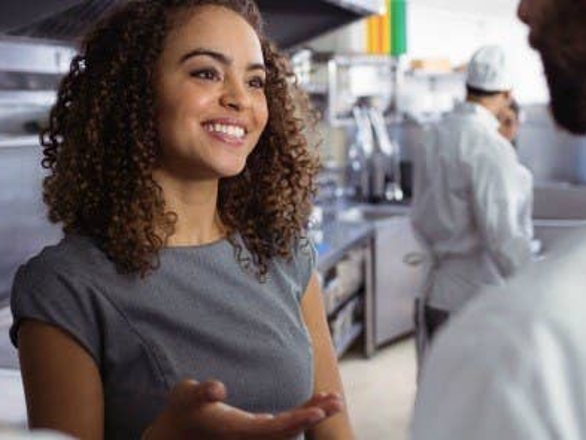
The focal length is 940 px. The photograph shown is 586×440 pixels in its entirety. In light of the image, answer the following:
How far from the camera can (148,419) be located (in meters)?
1.29

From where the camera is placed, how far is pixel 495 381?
0.66 m

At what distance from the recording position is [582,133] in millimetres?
896

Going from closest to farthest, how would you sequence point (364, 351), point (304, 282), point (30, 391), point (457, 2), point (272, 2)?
point (30, 391) → point (304, 282) → point (272, 2) → point (364, 351) → point (457, 2)

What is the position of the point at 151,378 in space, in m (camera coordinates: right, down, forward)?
(-0.19, 0.22, 1.29)

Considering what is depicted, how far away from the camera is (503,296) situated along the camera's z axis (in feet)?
2.24

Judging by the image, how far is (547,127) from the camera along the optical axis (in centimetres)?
555

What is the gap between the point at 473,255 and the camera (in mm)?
3351

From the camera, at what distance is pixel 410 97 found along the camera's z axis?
6.46m

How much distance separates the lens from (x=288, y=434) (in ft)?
3.61

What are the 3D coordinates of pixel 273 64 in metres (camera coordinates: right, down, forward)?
(-0.03, -0.27, 1.62)

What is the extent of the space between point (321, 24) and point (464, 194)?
80 centimetres

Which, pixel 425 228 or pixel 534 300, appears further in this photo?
pixel 425 228

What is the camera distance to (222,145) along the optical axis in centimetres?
139

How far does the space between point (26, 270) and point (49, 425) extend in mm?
217

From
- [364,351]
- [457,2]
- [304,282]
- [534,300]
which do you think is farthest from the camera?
[457,2]

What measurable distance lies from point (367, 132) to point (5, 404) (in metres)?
4.02

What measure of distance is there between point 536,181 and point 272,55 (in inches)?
168

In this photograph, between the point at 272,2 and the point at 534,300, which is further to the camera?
the point at 272,2

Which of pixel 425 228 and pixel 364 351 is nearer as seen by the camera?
pixel 425 228

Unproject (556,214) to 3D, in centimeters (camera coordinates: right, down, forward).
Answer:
(141, -3, 496)

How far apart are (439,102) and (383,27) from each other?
1.10 m

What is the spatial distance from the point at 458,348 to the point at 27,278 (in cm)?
77
